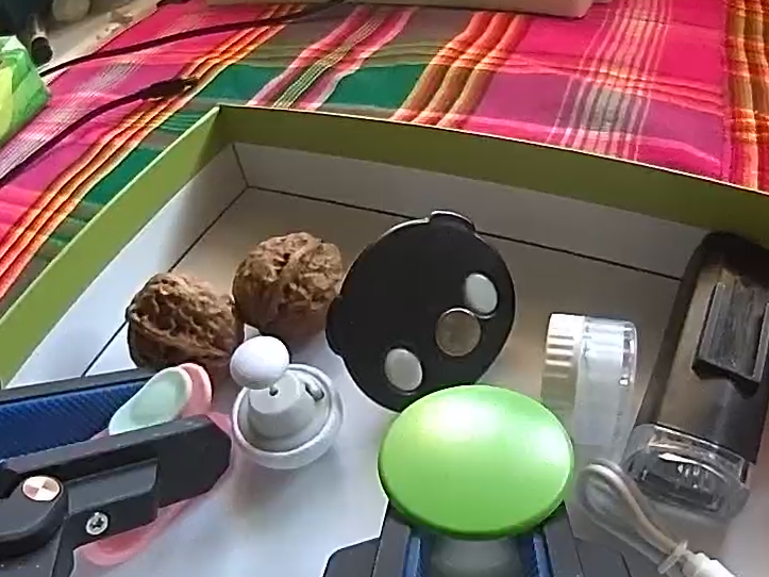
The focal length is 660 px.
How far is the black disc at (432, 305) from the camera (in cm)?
15.4
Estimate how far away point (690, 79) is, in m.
0.253
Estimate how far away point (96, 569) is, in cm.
12.9
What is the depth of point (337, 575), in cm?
9.1
